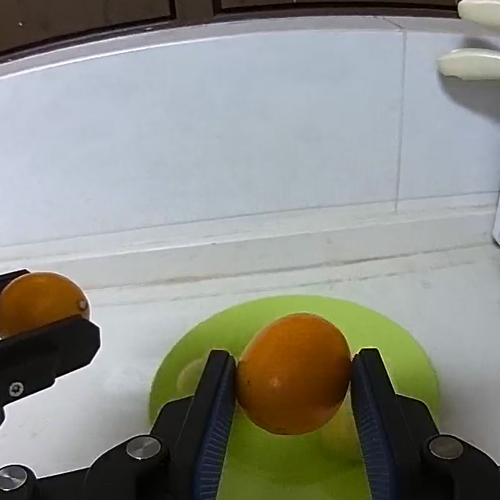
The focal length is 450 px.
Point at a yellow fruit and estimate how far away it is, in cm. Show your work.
Location: (296, 365)
Edges: (293, 314), (293, 434)
Size in pixels = 434 - 314 = 120 px
True size ≈ 3.3 cm
Depth = focal length × true size / size in pixels = 450 × 3.3 / 120 = 12.4 cm
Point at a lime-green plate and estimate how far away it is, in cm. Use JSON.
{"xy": [276, 479], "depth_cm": 27.9}
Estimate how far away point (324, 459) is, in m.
0.292
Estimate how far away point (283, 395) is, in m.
0.111
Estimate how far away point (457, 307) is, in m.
0.431
